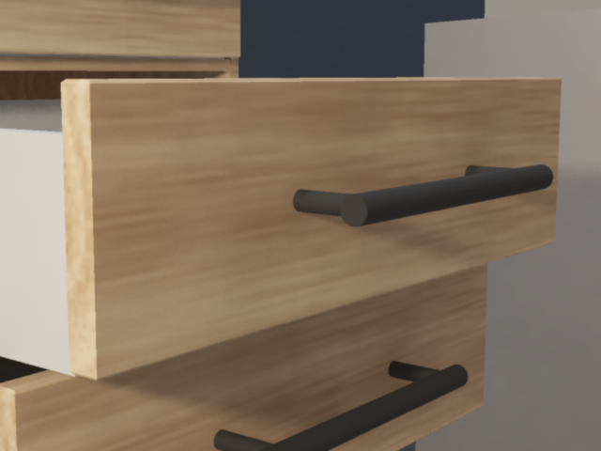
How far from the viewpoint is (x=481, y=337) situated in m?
0.572

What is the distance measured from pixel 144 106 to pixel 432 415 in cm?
29.1

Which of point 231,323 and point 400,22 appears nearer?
point 231,323

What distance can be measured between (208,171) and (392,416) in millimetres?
162

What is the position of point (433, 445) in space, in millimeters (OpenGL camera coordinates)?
(159, -264, -1248)

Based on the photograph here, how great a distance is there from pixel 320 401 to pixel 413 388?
0.041 meters

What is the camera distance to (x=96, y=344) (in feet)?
0.977

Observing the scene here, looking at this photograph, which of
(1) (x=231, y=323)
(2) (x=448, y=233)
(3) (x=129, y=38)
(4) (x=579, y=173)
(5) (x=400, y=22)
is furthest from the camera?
(5) (x=400, y=22)

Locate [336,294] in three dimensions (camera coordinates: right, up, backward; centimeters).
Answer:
(1.4, -2.6, -39.1)

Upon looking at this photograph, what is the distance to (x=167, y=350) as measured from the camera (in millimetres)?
321

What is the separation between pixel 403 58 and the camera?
18.559ft

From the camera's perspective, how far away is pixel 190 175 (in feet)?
1.056

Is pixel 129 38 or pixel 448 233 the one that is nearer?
pixel 448 233

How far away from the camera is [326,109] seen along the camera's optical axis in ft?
1.229

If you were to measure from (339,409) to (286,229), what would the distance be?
0.135m

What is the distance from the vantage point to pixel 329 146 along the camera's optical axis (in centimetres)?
37.8

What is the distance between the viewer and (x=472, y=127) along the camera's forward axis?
18.20 inches

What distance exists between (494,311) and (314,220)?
75.9 cm

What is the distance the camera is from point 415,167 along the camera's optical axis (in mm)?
427

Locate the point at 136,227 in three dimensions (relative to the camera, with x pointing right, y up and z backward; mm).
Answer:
(-48, -1, -306)

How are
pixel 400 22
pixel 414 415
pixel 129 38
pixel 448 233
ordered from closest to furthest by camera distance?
pixel 448 233 → pixel 414 415 → pixel 129 38 → pixel 400 22

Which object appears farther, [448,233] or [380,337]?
[380,337]

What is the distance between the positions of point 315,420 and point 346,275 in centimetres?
8.9
